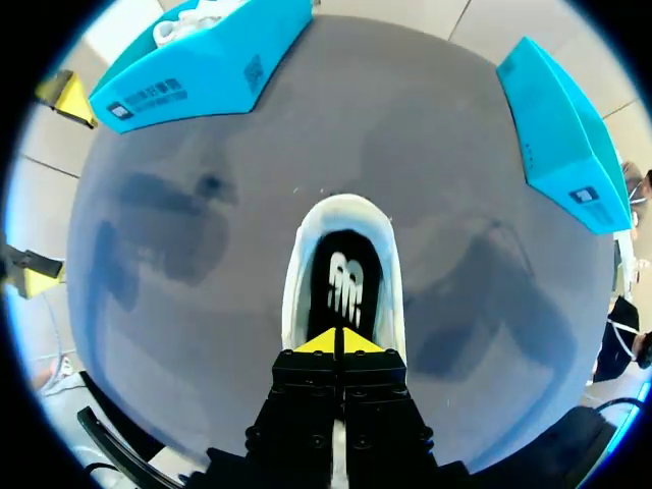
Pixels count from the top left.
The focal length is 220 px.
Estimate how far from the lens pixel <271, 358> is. 20.5 centimeters
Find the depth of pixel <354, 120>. 22.0 centimeters
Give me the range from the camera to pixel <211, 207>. 21.0 centimeters
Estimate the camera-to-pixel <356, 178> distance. 21.6 centimeters
